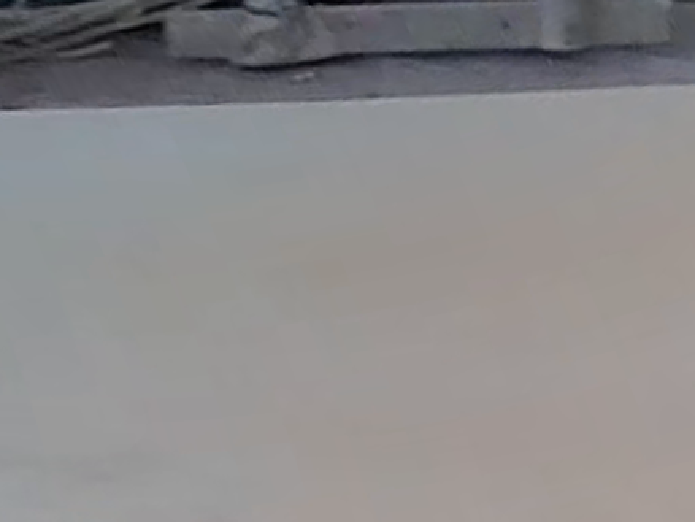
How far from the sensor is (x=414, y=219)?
1.189 metres

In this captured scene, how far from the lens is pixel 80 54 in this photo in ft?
4.962

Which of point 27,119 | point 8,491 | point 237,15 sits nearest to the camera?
point 8,491

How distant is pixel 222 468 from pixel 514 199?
1.795ft

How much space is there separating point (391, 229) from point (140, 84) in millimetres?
521

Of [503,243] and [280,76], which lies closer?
[503,243]

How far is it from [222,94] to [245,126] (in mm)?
438

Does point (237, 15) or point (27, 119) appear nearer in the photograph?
point (27, 119)

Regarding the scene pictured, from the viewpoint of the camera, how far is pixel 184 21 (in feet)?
4.913

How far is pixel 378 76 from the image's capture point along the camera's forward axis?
154.0cm

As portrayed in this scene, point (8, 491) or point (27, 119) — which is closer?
point (8, 491)

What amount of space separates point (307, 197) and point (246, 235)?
0.239ft

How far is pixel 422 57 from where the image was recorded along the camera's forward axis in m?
1.531

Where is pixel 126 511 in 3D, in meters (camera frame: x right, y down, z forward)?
(-0.136, 0.154, 0.708)

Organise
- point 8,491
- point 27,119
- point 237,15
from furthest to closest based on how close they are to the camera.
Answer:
point 237,15 > point 27,119 > point 8,491

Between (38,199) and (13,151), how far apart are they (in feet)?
0.181

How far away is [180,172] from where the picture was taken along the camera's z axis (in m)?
1.134

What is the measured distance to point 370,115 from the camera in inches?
44.15

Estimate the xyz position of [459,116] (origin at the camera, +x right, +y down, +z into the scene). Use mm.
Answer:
(110, -142, 1130)

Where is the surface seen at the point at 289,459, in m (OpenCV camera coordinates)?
(-0.038, 0.131, 0.758)

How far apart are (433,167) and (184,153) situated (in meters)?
0.245

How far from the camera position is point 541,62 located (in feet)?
5.089

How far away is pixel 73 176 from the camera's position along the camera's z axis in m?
1.137
